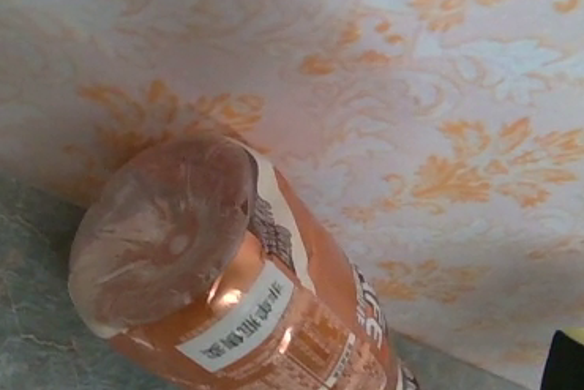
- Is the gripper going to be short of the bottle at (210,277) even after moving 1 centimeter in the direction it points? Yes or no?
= yes
